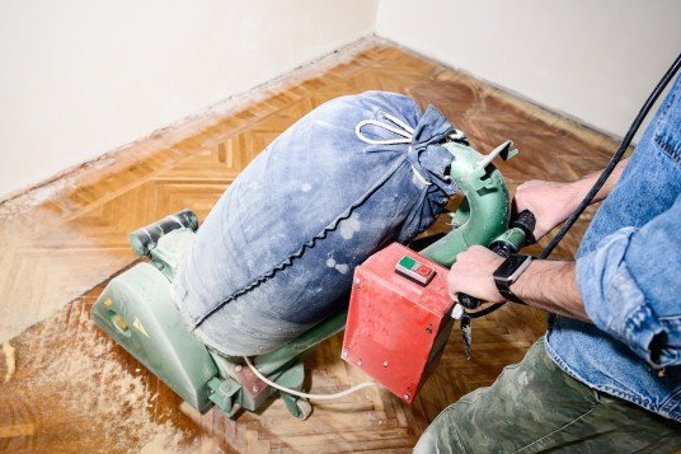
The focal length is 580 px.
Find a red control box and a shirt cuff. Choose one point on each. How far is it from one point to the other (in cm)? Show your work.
Red control box: at (398, 319), depth ≈ 99.2 cm
Shirt cuff: at (620, 299), depth ≈ 69.8 cm
Difference in the image plane ≈ 24.7 cm
Depth difference = 99.2 - 69.8 = 29.4 cm
Straight-line distance = √(difference in the image plane² + depth difference²) = √(24.7² + 29.4²) = 38.4 cm
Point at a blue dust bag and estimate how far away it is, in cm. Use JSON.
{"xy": [313, 219], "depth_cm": 96.4}
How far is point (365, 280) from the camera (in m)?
0.979
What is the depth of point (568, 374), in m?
0.946
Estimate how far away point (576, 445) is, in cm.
99.3
